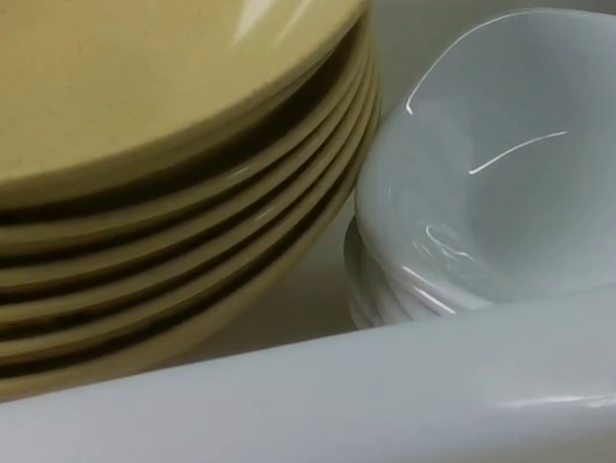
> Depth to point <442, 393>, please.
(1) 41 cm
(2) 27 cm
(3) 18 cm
(3)
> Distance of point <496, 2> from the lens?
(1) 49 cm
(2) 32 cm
(1)
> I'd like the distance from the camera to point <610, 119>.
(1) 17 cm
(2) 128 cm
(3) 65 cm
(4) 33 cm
(4)
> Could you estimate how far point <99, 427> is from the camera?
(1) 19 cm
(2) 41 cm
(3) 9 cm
(1)
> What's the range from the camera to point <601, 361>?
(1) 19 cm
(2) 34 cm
(1)
